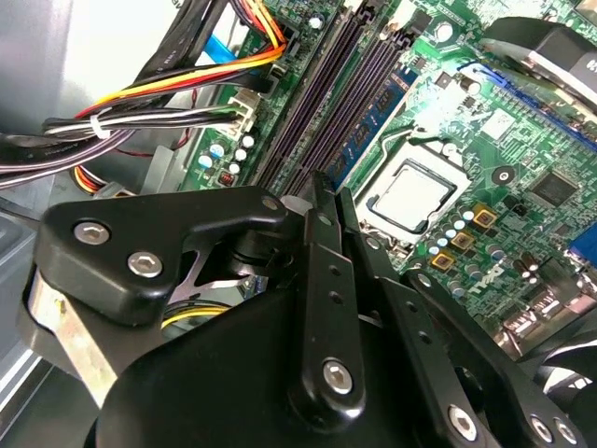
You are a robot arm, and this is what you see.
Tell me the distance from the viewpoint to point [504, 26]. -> ~13cm
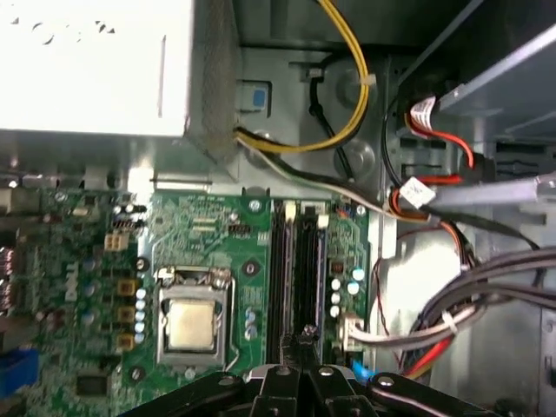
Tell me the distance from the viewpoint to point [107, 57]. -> ~9cm
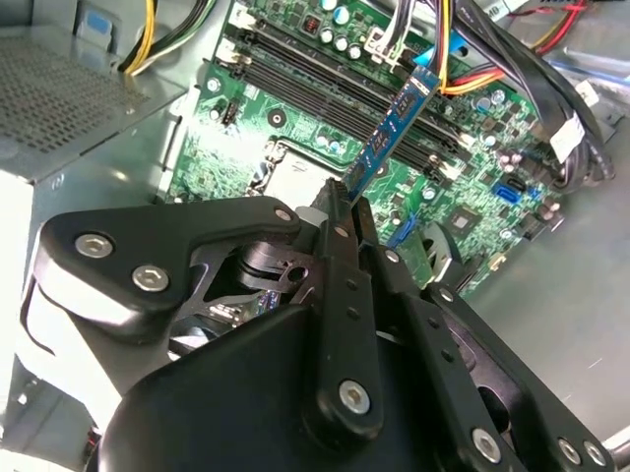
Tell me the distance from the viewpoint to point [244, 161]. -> ~26cm
